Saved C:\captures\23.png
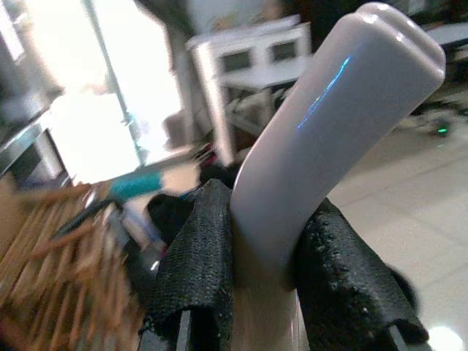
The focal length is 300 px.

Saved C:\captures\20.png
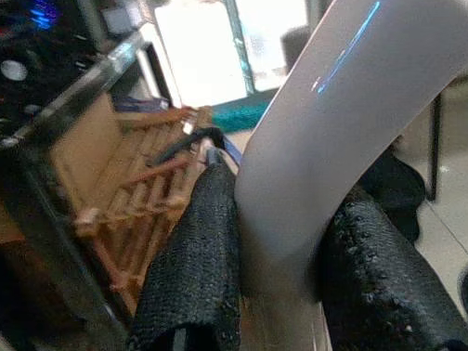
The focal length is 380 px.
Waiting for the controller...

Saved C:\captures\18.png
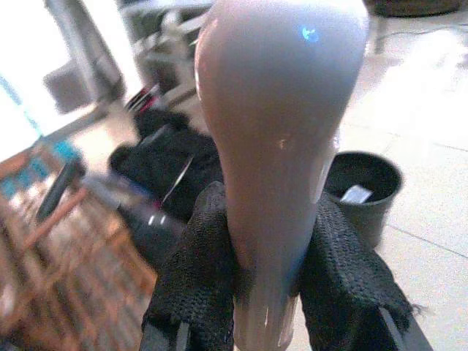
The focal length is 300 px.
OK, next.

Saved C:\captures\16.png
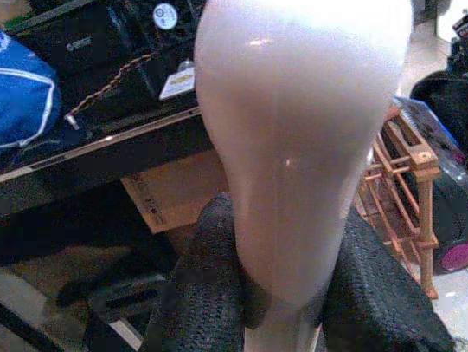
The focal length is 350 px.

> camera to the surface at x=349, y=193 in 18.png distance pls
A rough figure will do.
95 centimetres
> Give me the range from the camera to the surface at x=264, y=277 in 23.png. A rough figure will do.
8 centimetres
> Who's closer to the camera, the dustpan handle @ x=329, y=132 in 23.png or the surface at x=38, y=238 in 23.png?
the dustpan handle @ x=329, y=132 in 23.png
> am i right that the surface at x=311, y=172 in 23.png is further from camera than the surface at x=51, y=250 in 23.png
no
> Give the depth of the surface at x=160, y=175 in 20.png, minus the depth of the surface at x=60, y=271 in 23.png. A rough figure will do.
15 centimetres
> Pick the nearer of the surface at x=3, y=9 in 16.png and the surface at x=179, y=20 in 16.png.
the surface at x=179, y=20 in 16.png
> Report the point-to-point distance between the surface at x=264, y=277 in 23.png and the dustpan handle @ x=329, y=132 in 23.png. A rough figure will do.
4 centimetres
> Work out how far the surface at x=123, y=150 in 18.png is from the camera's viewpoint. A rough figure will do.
94 centimetres
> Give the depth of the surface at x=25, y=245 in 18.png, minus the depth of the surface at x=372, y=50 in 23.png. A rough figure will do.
50 centimetres
